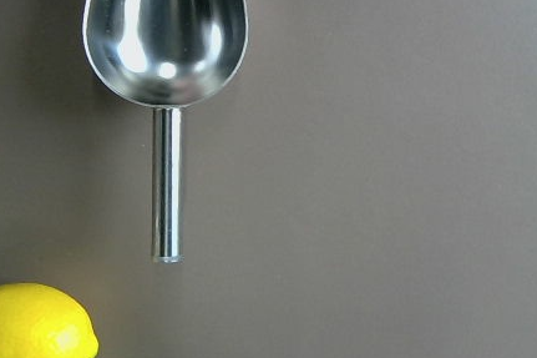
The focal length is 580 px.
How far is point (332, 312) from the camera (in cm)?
43.2
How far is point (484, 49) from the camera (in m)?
0.417
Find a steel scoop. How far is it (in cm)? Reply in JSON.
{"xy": [166, 25], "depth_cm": 36.9}
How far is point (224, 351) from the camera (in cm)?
42.6
